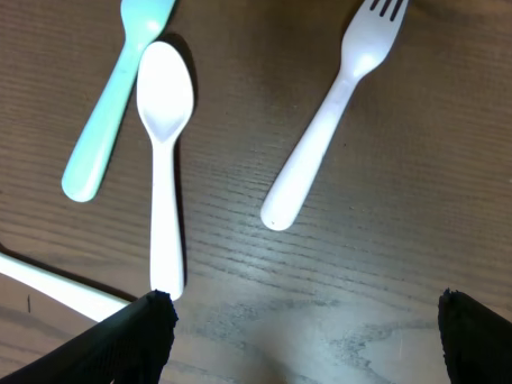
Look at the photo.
in the picture, is the fork at <373, 29> down or up relative to the white serving spoon at <166, 101>?
up

What horizontal direction, left or right, takes the white serving spoon at <166, 101> to the fork at <373, 29> in this picture?
right

